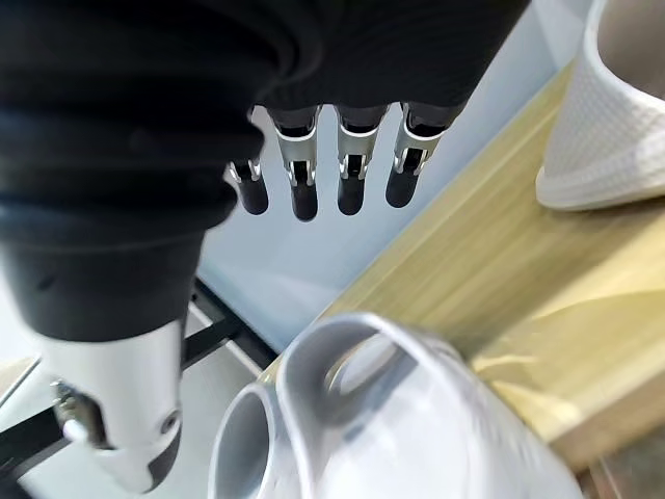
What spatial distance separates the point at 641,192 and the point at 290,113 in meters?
0.200

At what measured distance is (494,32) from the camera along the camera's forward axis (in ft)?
0.204

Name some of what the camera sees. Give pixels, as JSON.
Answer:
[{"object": "cream slipper", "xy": [622, 124]}, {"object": "grey slipper", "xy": [364, 415]}]

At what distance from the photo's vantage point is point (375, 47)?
61 millimetres

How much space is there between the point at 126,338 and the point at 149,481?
0.219 feet

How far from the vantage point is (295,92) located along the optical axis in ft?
0.233

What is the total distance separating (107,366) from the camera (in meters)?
0.072

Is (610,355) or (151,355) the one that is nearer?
(151,355)

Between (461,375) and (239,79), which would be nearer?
(239,79)

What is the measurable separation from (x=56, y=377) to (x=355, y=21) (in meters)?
0.102

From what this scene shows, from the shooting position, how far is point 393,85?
0.072 metres

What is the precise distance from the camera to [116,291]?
6.2 cm

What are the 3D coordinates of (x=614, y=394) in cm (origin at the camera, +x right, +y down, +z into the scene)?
(15.5, 6.7, 17.0)

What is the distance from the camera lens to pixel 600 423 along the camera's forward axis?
0.175 meters

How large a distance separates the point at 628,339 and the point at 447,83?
19.0 centimetres

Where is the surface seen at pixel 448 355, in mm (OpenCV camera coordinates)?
(81, 55, 203)

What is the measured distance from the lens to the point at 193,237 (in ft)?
0.209

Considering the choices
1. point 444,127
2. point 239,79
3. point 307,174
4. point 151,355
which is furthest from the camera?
point 307,174
